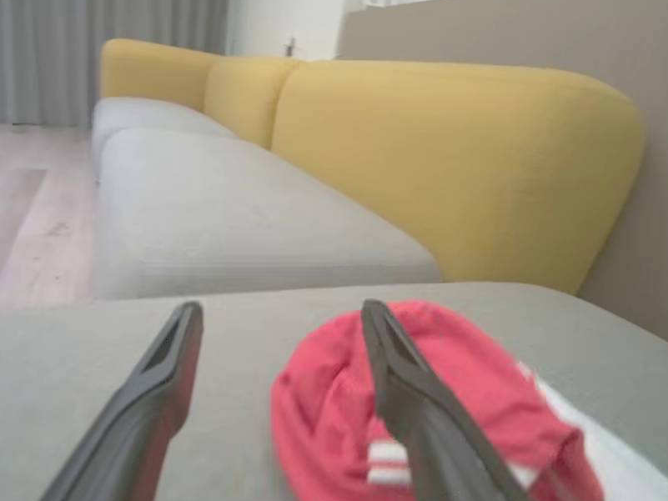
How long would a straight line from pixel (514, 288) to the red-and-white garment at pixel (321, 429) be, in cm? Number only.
49.3
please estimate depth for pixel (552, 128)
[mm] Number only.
701
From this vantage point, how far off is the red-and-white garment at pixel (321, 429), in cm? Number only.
19.5
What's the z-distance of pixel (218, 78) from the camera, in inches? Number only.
89.8
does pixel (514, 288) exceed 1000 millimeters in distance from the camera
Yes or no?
no
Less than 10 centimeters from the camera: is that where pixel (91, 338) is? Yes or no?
no
